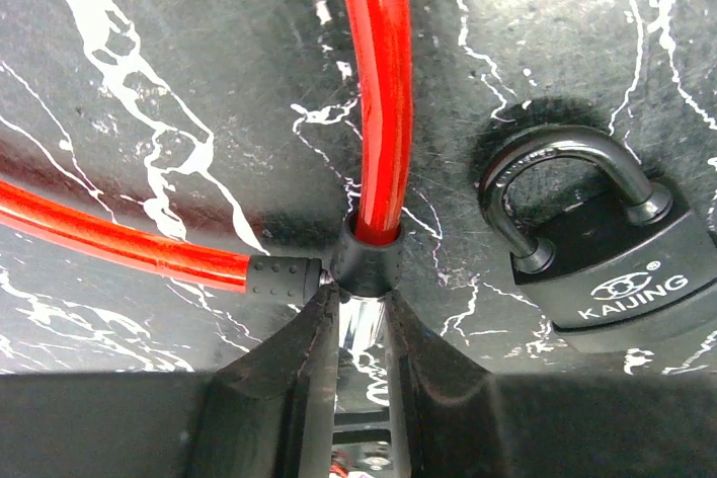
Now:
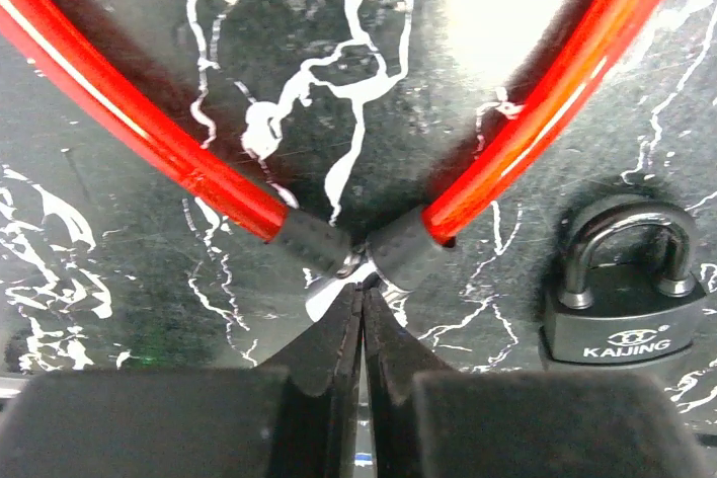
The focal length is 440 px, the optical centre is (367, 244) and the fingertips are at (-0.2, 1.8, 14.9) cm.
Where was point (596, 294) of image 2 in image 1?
[557, 248]
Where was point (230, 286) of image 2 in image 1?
[251, 333]
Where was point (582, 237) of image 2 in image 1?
[484, 199]
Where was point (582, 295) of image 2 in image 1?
[536, 255]
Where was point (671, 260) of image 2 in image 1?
[616, 185]
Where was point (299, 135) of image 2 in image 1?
[190, 211]
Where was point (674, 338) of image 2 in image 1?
[687, 271]
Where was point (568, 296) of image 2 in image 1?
[522, 261]
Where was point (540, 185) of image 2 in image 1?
[416, 164]
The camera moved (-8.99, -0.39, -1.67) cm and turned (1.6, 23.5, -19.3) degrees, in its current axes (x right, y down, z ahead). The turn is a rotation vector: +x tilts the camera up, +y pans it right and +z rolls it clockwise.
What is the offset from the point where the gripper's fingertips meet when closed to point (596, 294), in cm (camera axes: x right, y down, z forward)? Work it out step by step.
Same point in image 1: (557, 248)
Lens distortion: small
Without the rotation = (557, 248) rotated by (-1.6, -23.5, 19.3) degrees = (356, 288)
Parallax in x = 356 - 596 = -240 px
Pixels from centre = 356 - 367 = -11 px
Depth = (focal length × move right - pixels from centre × move ahead) / parallax = (440 × (-8.99) - (-11) × (-1.67)) / (-240) = (-3955.6 - 18.37) / (-240) = -3973.97 / (-240) = 16.6 cm
Right of the camera = (x - centre x) × depth / focal length = (596 - 367) × 16.6 / 440 = 8.6 cm
Down from the camera = (y - centre y) × depth / focal length = (294 - 244) × 16.6 / 440 = 1.9 cm
Offset = (right, down, depth) - fingertips = (8.6, 1.9, 16.6) - (-0.2, 1.8, 14.9) = (8.8, 0.1, 1.7) cm
Between the fingers? no
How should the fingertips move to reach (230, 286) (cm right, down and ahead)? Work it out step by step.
Same point in image 1: (251, 333)
Lens distortion: small
Without the rotation = (251, 333) rotated by (-1.6, -23.5, 19.3) degrees = (-12, 279)
Parallax in x = -12 - 230 = -242 px
Pixels from centre = -12 - 367 = -379 px
Depth = (focal length × move right - pixels from centre × move ahead) / parallax = (440 × (-8.99) - (-379) × (-1.67)) / (-242) = (-3955.6 - 632.93) / (-242) = -4588.53 / (-242) = 19.0 cm
Right of the camera = (x - centre x) × depth / focal length = (230 - 367) × 19.0 / 440 = -5.9 cm
Down from the camera = (y - centre y) × depth / focal length = (286 - 244) × 19.0 / 440 = 1.8 cm
Offset = (right, down, depth) - fingertips = (-5.9, 1.8, 19.0) - (-0.2, 1.8, 14.9) = (-5.7, 0.0, 4.1) cm
Between the fingers? no
